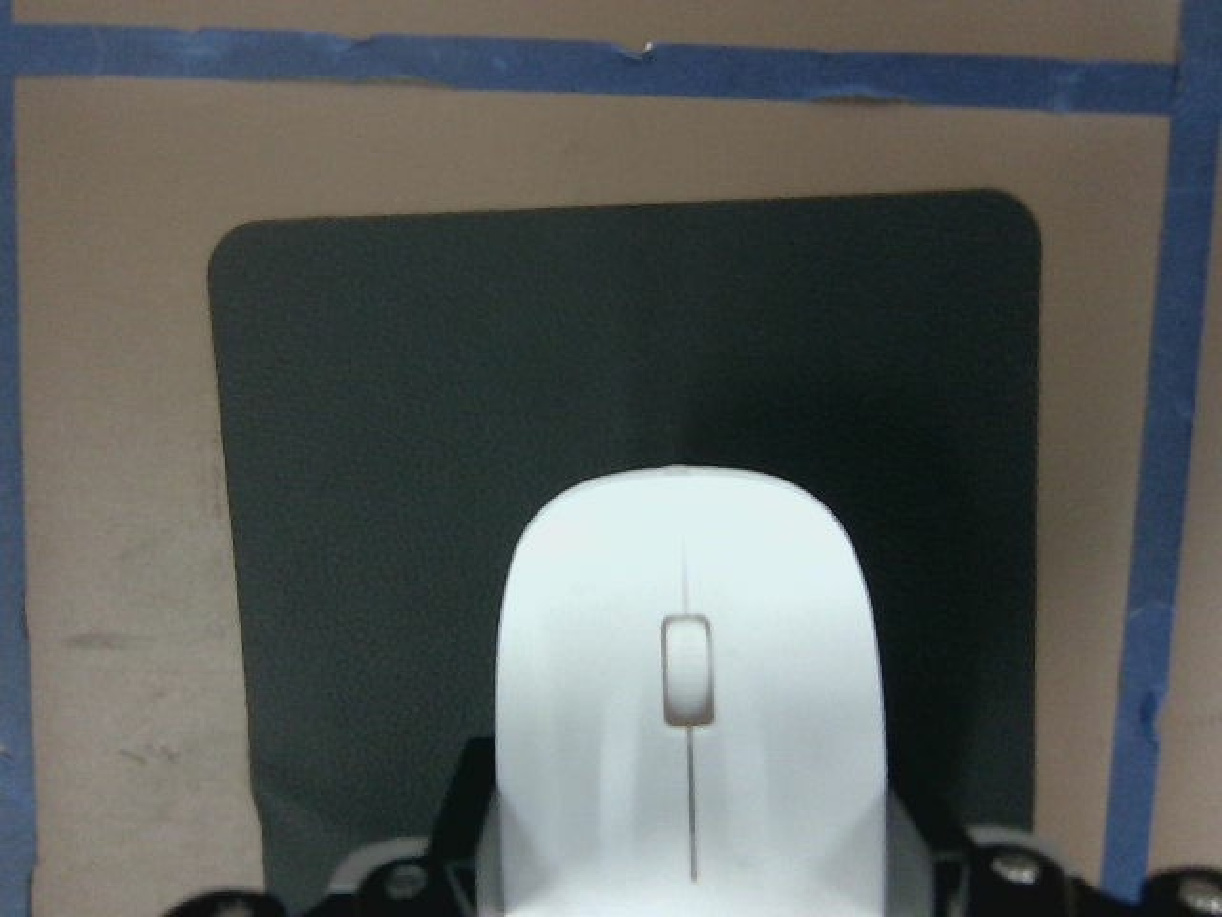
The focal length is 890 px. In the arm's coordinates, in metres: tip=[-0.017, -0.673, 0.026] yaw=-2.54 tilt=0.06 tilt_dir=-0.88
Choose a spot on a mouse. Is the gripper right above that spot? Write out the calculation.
Mouse: at (694, 740)
Going straight down, the gripper lands at: (680, 780)
Error right in the picture ≈ 0.001 m
Error up in the picture ≈ 0.019 m
Picture right, in the arm's axes = (cos(yaw), sin(yaw)) = (cos(-2.54), sin(-2.54)) = (-0.824, -0.566)
Picture up, in the arm's axes = (-sin(yaw), cos(yaw)) = (0.566, -0.824)
Move = error right × picture right + error up × picture up = 0.001 × (-0.824, -0.566) + 0.019 × (0.566, -0.824) = (0.010, -0.016) m
Target = tip + move = (-0.017, -0.673) + (0.010, -0.016) = (-0.007, -0.689) m
Length of the move = √(0.010² + (-0.016)²) = 0.019 m
Lined up (within 0.02 m)? 0.019 < 0.02, so yes
